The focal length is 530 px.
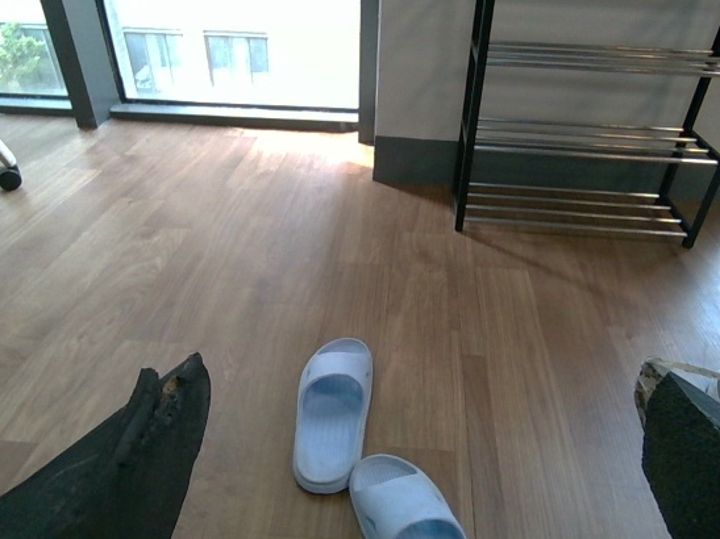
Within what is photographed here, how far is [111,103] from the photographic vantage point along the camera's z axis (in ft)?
5.474

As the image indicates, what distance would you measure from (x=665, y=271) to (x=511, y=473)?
0.578 metres

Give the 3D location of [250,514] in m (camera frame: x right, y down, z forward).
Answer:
(-0.126, 0.283, 0.609)

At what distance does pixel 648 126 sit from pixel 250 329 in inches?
39.25

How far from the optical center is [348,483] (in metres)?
0.603

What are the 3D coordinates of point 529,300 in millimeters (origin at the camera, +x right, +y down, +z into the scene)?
(297, 54, 913)

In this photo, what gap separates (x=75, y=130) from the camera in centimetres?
161.6

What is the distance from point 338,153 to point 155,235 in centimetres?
57.9

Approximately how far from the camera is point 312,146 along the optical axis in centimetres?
150.6

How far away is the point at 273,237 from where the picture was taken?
1090mm

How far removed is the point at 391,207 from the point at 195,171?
1.770ft

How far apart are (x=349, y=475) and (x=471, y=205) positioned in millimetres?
748

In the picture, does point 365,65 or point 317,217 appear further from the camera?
point 365,65

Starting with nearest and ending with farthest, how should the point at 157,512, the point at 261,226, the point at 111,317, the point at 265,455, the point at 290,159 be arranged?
the point at 157,512 → the point at 265,455 → the point at 111,317 → the point at 261,226 → the point at 290,159

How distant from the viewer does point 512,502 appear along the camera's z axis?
2.024 ft

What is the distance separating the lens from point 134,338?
0.838 m

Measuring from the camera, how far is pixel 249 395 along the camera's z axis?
0.746 metres

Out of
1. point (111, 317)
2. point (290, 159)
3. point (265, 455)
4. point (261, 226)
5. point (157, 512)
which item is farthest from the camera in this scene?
point (290, 159)

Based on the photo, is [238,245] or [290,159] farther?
[290,159]

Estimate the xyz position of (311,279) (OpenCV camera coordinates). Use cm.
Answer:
(-8.9, 1.8, 96.7)

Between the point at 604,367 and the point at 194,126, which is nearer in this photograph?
the point at 604,367

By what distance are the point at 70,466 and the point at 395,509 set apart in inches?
19.54

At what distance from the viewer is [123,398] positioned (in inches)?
29.06
